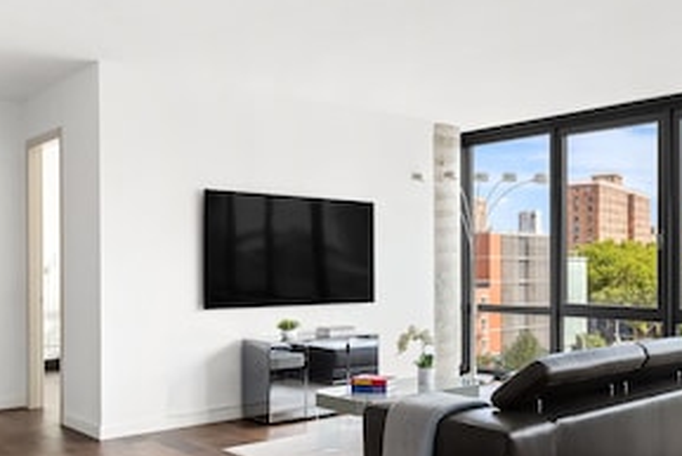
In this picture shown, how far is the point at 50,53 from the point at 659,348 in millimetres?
4245

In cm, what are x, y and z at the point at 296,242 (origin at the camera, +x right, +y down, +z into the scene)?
(-33, 13, 666)

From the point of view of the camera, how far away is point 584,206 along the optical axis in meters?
7.04

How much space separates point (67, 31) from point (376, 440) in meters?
3.04

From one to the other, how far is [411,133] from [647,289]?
2.64 meters

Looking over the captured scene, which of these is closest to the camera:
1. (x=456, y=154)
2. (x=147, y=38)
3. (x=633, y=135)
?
(x=147, y=38)

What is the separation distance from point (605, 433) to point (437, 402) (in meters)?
0.80

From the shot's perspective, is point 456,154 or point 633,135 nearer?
point 633,135

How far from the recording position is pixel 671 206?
20.1 ft

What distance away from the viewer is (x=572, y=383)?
11.1 feet

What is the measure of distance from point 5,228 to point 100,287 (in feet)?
5.77

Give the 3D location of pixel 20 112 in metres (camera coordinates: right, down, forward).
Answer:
(-2.57, -0.92, 7.19)

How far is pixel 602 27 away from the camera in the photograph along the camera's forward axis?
14.8 feet

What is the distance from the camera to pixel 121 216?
583 centimetres

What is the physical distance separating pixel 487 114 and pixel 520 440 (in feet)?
14.9

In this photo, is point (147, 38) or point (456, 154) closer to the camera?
point (147, 38)

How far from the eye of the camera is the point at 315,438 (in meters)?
5.37

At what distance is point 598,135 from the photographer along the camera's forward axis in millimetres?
6923

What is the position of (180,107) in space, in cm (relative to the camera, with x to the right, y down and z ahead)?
(-112, -86, 616)

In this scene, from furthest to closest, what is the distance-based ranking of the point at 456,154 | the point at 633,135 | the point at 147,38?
the point at 456,154, the point at 633,135, the point at 147,38

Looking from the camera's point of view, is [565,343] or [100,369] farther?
[565,343]

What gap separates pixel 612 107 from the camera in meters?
6.70

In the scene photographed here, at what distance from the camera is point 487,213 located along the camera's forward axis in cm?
795
